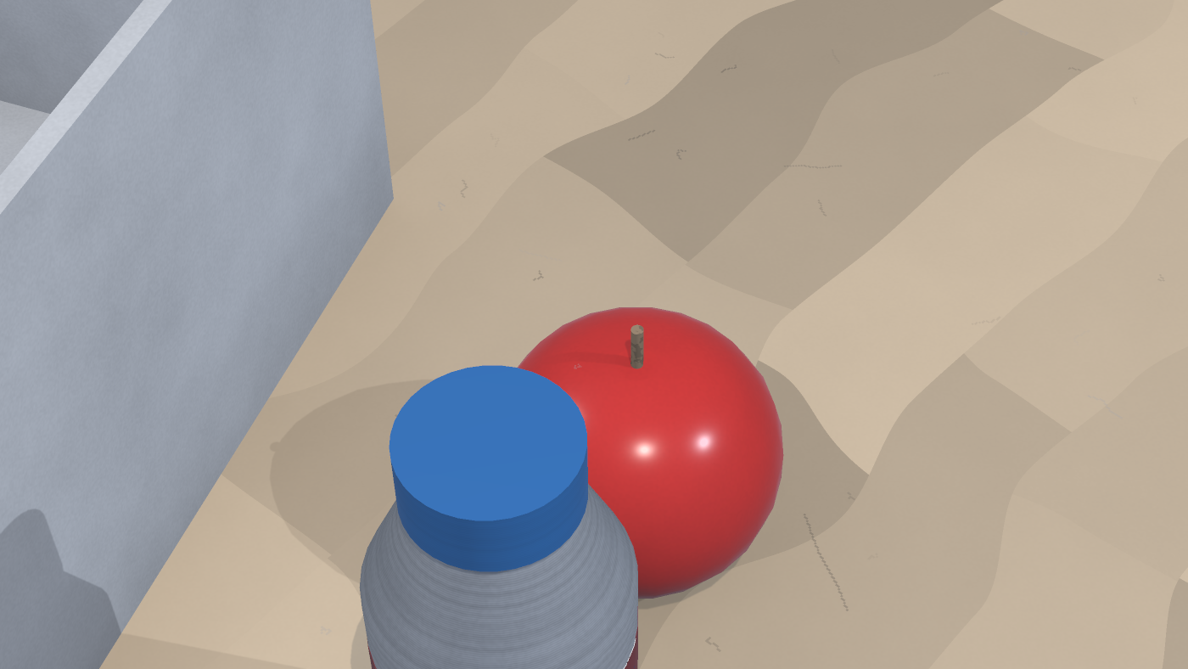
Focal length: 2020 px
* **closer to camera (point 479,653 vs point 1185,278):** Point 479,653
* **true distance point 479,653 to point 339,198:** 0.184m
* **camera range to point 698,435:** 0.391m
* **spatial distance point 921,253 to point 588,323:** 0.118m
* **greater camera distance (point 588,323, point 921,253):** Point 921,253
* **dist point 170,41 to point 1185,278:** 0.251m
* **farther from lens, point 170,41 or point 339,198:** Point 339,198
